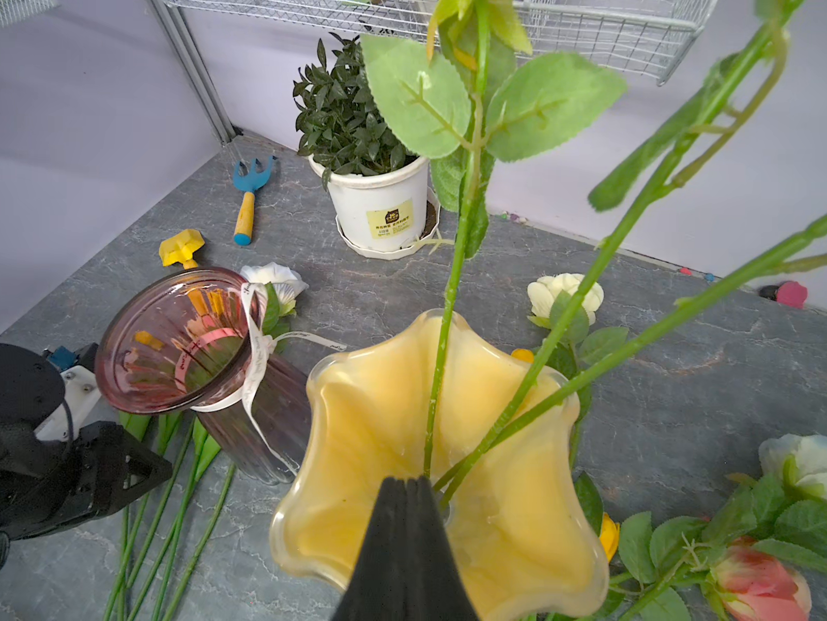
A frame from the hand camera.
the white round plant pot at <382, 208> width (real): 127 mm
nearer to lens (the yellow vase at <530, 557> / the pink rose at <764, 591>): The yellow vase
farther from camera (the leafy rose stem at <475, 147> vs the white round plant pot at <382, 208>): The white round plant pot
